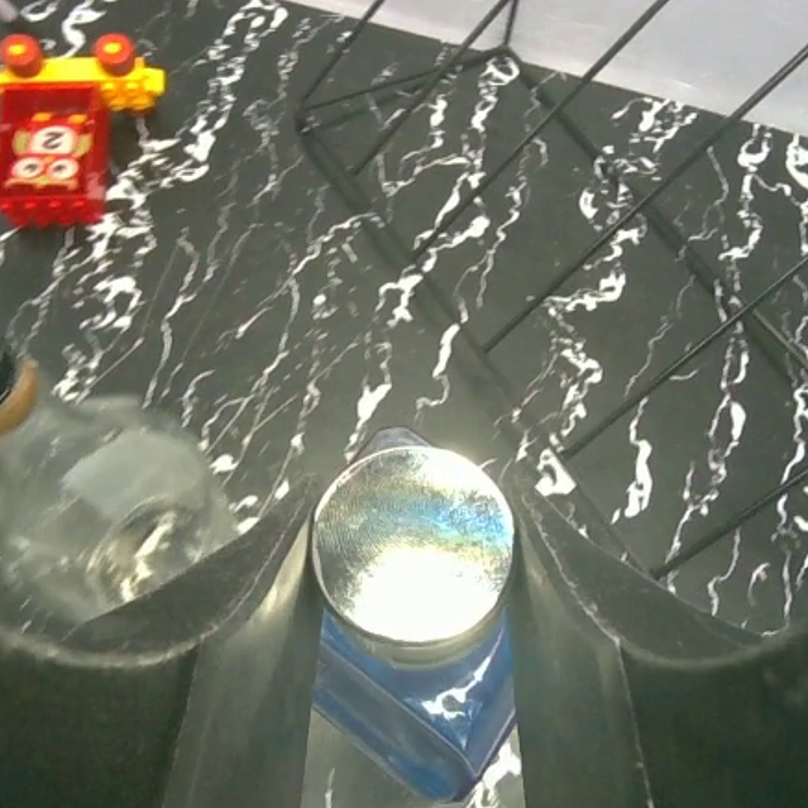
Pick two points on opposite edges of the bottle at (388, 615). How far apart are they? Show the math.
True size ≈ 2.9 cm
Edge pixels: (325, 616), (504, 614)
Size in the image = √((504 − 325)² + (616 − 614)²) = 179 px
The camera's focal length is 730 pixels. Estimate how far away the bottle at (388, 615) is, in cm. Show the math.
Distance from the camera = focal length × true size ÷ size in the image = 730 × 2.9 ÷ 179 = 11.8 cm
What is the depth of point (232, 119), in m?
0.565
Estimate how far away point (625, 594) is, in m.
0.085
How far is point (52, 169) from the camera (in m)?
0.497
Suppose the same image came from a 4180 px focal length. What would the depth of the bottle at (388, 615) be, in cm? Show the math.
Distance from the camera = focal length × true size ÷ size in the image = 4180 × 2.9 ÷ 179 = 67.7 cm
